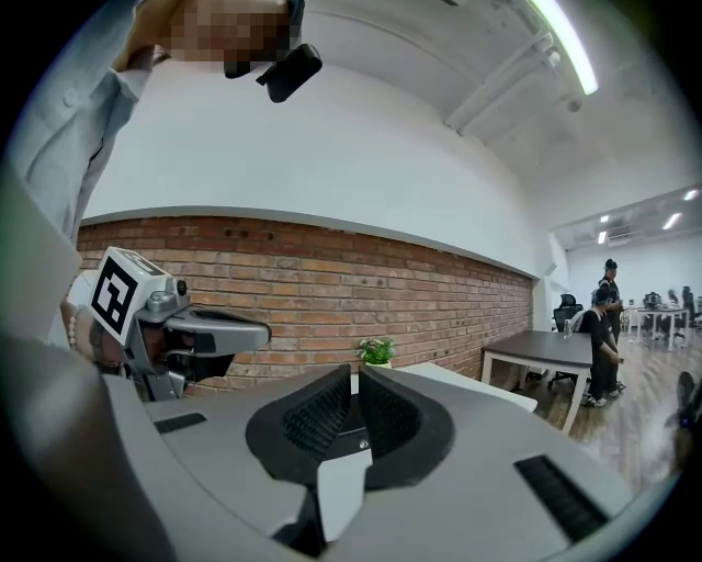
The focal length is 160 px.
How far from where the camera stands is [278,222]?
717 millimetres

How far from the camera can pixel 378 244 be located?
87.3 cm

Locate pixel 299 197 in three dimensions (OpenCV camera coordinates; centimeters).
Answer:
(-22.2, -35.5, 62.3)

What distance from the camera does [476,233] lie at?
99.2cm

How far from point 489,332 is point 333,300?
132.8 centimetres

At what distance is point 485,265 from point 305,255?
1.421m

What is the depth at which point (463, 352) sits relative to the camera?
1.004m

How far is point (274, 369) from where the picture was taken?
0.641m

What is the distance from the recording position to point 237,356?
597 mm

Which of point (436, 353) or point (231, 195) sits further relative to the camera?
point (436, 353)

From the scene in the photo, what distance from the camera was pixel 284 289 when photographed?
2.288 ft

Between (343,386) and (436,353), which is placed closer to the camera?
(343,386)

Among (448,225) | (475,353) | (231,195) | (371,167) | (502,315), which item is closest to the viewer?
(231,195)

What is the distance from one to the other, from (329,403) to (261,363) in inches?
28.80

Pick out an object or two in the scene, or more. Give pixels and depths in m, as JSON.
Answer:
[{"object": "table", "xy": [461, 379], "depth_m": 0.630}]

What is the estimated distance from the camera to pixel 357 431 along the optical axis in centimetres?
29.7

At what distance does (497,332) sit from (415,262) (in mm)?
1108

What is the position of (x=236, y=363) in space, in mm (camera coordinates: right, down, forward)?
(-507, 348, 590)
